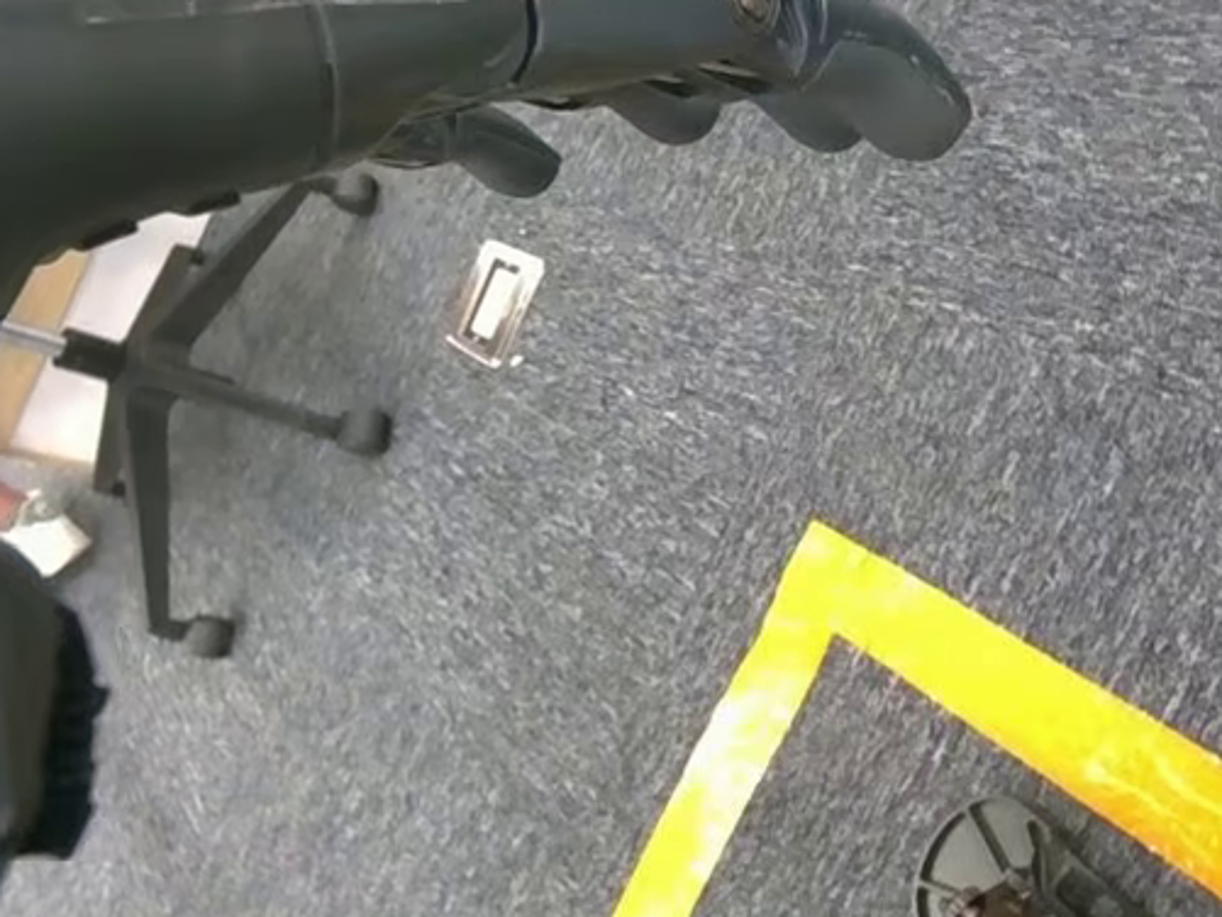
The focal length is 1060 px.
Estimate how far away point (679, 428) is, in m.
0.72
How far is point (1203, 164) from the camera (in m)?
0.53
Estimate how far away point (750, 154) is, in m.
0.73
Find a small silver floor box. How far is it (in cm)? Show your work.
Position in the image: (496, 301)
Edges: (476, 359), (515, 248)
Size in pixels = sqrt((515 - 476)**2 + (359 - 248)**2) = 118 px
Physical size ~ 9.8 cm
Depth = focal length * physical size / size in pixels = 1060 * 9.8 / 118 = 88.0 cm
